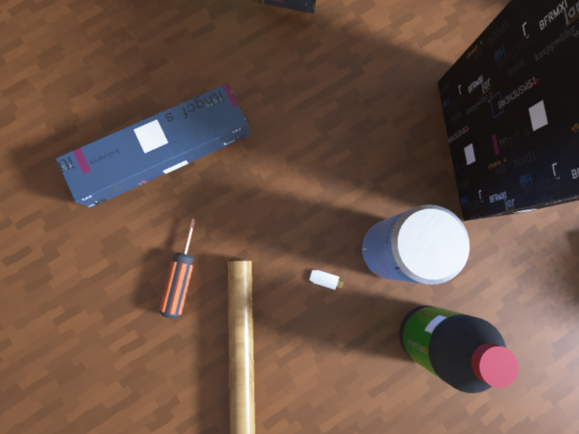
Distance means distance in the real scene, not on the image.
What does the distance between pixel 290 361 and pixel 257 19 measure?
38.8cm

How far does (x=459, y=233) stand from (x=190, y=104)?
28.9 cm

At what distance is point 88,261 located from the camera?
1.456 ft

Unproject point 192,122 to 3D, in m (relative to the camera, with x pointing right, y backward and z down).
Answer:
(-0.099, -0.427, -0.096)

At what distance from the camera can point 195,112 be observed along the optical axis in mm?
428

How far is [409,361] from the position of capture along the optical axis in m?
0.445

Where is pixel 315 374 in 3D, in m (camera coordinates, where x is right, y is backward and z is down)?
(0.028, -0.439, 0.167)

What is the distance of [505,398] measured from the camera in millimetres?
444

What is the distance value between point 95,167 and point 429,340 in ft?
1.175

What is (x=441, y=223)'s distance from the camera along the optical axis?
33.9cm

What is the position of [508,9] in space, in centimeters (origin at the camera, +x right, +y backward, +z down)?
(18.0, -33.6, -17.0)

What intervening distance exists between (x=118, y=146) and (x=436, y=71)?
365 mm

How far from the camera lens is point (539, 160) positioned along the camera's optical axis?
0.324 meters

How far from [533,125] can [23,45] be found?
20.60 inches

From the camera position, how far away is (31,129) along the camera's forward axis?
0.458 m

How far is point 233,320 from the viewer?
16.51 inches

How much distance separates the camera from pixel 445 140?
475 mm

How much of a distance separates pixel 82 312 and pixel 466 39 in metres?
0.531
